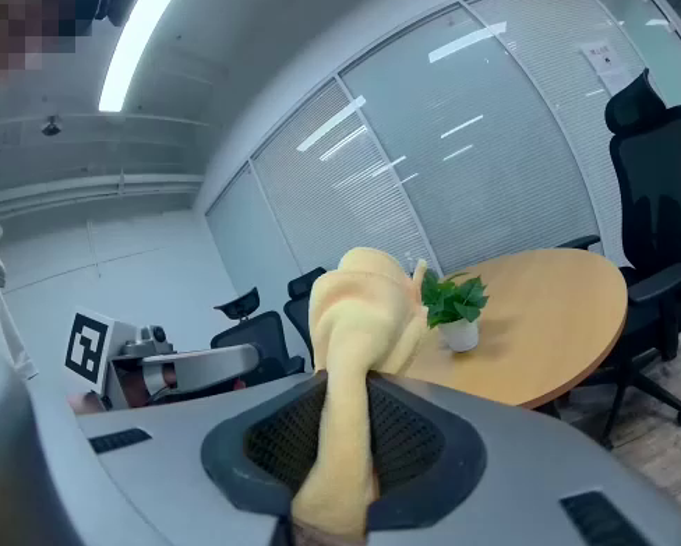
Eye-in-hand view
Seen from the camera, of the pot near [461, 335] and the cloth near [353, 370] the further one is the pot.
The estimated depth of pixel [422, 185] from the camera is 1247 mm.
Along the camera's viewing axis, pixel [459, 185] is 1140 mm out.
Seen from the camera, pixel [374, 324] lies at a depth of 106 mm.
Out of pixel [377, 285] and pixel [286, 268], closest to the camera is pixel [377, 285].
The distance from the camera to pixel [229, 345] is 1308 mm.
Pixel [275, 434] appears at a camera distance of 64 mm.
